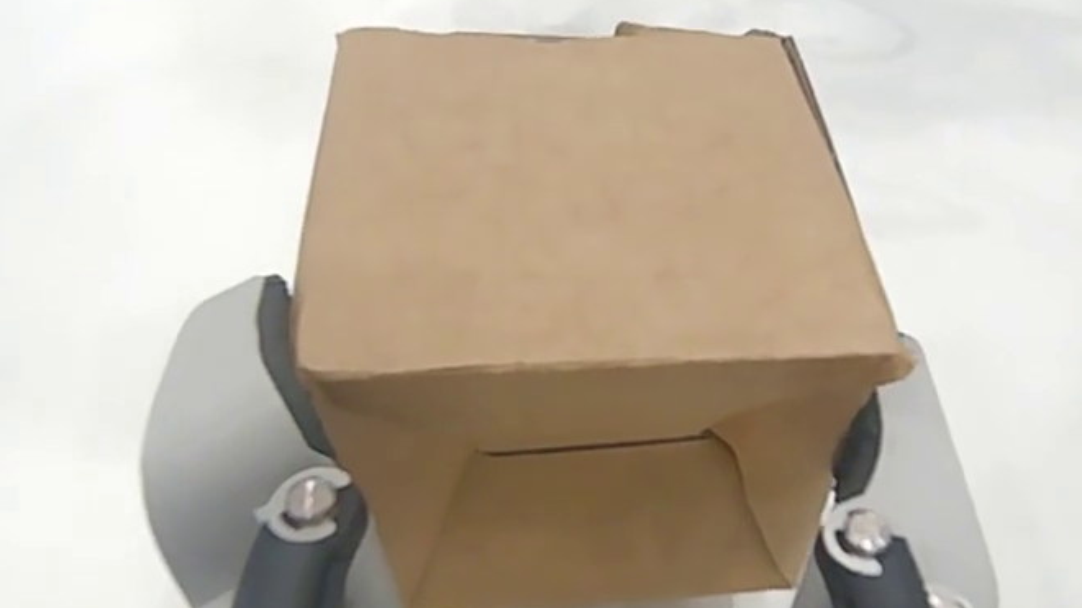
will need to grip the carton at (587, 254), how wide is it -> 7.6 centimetres
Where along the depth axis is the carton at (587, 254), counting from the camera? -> 10.4 centimetres
